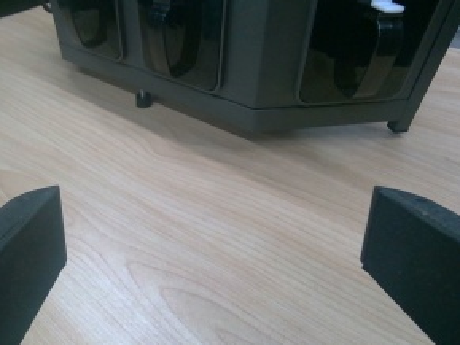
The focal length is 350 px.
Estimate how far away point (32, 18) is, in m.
0.445
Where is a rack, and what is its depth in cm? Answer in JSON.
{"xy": [260, 75], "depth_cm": 18.7}
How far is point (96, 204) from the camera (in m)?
0.192
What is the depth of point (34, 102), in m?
0.280
